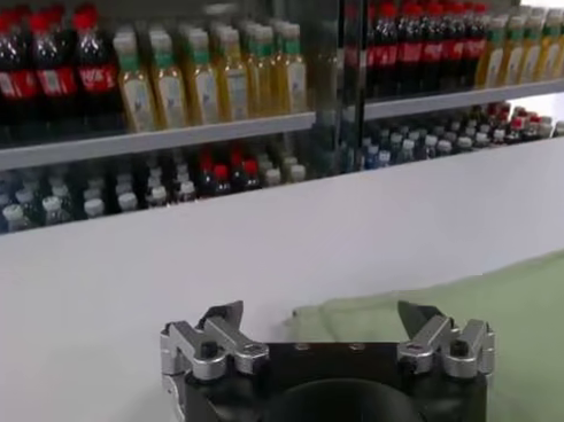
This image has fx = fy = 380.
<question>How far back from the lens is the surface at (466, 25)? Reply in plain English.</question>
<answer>The camera sees the surface at (466, 25) at a depth of 101.3 cm.</answer>
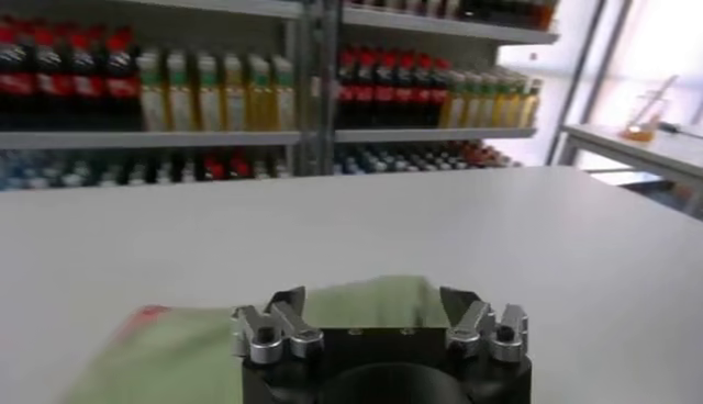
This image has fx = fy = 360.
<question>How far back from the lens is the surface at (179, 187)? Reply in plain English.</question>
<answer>The camera sees the surface at (179, 187) at a depth of 56.1 cm.</answer>
